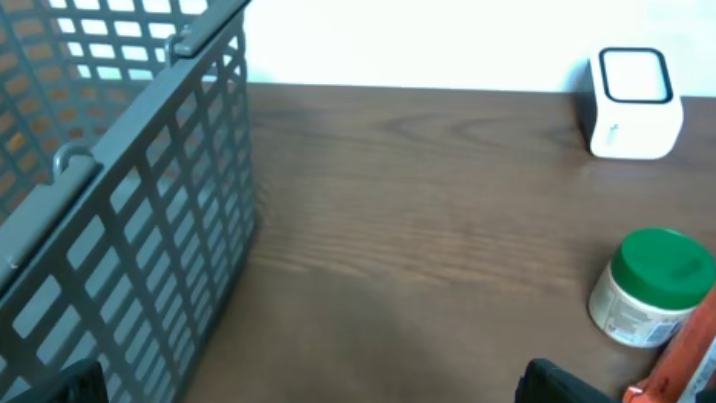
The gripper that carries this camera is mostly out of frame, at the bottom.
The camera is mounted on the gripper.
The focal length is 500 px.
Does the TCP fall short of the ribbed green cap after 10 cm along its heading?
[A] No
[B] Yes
B
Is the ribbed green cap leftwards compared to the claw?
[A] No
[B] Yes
A
